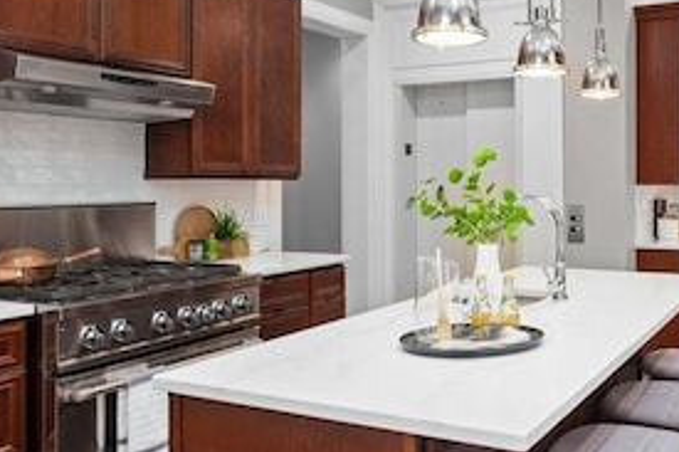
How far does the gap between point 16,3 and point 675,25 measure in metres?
3.60

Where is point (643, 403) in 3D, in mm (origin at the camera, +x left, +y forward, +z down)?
(-980, 2257, 579)

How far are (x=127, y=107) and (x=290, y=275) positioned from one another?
3.66 feet

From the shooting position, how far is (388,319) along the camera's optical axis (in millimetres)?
2403

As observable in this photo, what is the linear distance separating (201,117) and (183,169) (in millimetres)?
264

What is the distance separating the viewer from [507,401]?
1491 mm

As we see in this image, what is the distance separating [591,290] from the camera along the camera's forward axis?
9.49 feet

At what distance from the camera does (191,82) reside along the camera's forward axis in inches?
139

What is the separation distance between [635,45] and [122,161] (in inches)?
123

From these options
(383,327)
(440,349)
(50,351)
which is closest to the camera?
(440,349)

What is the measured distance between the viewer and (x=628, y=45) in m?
4.40

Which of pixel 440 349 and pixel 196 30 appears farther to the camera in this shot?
pixel 196 30

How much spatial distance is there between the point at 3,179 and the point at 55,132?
0.98ft

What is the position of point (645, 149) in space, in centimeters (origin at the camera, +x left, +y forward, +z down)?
(-200, 447, -49)

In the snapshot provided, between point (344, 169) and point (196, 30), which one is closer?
point (196, 30)

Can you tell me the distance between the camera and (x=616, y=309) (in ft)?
7.99

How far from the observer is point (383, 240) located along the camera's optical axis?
5.37 m

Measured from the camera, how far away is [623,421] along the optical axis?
222 cm

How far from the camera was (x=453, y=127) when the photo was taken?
5303 millimetres

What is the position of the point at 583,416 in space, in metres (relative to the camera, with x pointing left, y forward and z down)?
(-0.83, 2.39, 0.64)

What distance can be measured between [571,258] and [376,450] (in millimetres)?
3316

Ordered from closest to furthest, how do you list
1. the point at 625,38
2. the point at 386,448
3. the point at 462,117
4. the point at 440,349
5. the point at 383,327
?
1. the point at 386,448
2. the point at 440,349
3. the point at 383,327
4. the point at 625,38
5. the point at 462,117
